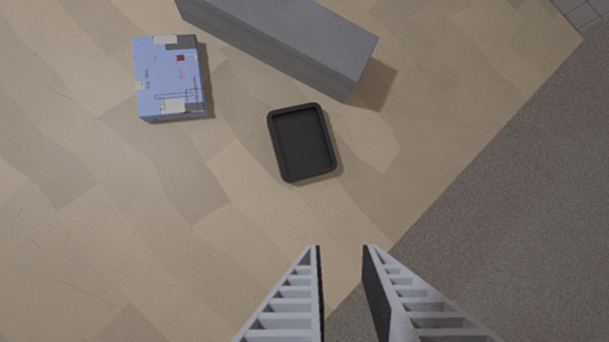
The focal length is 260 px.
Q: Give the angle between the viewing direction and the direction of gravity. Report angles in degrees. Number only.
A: 12
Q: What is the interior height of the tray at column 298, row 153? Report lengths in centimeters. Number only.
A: 0.8
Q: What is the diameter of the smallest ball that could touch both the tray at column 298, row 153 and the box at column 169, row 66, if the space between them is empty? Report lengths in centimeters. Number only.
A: 5.5
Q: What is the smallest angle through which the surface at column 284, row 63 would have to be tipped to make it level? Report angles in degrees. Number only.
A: 90
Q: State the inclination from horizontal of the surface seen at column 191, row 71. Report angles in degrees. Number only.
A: 0
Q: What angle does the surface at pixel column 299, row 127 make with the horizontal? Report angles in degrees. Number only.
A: 0
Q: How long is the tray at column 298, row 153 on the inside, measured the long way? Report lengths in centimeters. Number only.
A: 6.1
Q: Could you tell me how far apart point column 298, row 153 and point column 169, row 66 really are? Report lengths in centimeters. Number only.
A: 13.9
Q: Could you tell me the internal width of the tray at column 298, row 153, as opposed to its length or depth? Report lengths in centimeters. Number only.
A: 4.5
